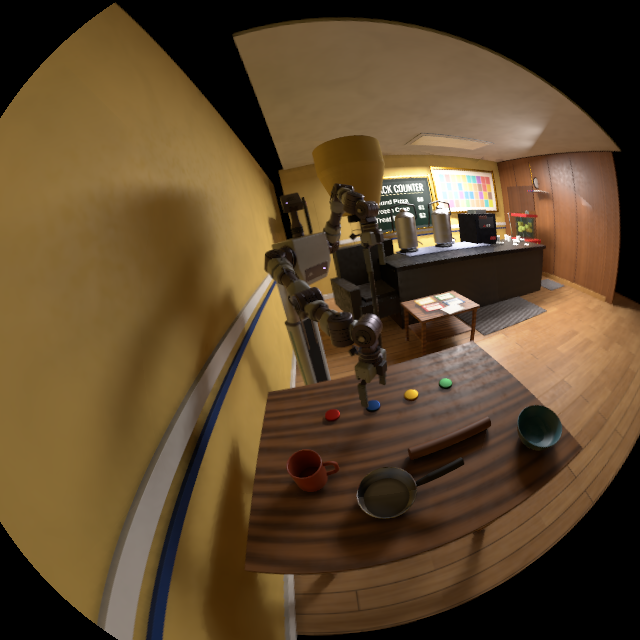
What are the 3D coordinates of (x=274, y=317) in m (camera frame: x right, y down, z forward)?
(-0.442, -0.024, 2.184)

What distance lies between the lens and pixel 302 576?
64.5 centimetres

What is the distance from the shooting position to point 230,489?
0.636 meters

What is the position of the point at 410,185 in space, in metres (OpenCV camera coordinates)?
(1.783, -2.649, 3.707)

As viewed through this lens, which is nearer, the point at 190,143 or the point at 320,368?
the point at 190,143

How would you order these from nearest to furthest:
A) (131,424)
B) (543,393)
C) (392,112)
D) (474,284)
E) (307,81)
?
(131,424) < (307,81) < (543,393) < (392,112) < (474,284)

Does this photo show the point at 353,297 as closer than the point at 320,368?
No

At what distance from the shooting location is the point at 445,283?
2620 millimetres

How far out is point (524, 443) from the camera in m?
0.368

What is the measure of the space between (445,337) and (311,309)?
1903 mm

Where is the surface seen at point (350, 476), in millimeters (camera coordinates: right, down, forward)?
(81, 413, 501)

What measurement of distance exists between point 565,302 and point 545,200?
2291 mm

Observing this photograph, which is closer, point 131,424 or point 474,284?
point 131,424

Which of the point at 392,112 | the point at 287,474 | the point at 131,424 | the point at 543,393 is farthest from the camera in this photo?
the point at 392,112

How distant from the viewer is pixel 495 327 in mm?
2260

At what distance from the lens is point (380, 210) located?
3.899 m

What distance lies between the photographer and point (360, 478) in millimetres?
488

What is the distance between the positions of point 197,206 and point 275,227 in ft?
9.517

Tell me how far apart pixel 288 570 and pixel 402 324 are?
9.226ft

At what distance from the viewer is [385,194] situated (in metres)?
3.777

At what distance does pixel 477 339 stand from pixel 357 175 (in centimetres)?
221.7

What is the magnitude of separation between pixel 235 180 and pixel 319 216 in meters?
2.580

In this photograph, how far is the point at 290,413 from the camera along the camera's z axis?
77.3cm
